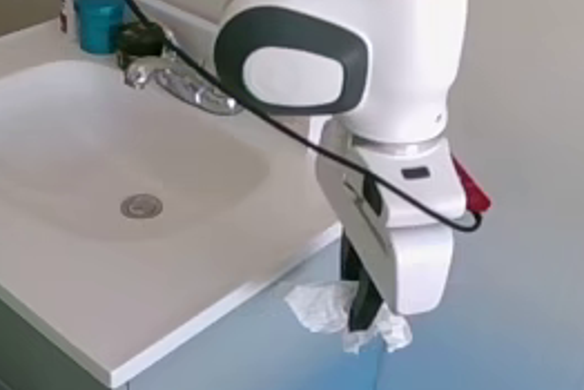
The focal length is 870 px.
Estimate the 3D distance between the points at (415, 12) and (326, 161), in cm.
22.0
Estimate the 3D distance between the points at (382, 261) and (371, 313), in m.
0.112
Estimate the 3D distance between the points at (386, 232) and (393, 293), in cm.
4.8
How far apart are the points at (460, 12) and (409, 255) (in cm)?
17.4
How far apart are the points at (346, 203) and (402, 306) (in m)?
0.118
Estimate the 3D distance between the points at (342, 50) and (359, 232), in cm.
18.1
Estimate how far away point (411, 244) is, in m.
0.632
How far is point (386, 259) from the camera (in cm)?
66.3
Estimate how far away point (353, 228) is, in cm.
72.8
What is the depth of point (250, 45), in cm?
59.3
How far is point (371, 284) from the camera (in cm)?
74.0
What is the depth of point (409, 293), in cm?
64.9
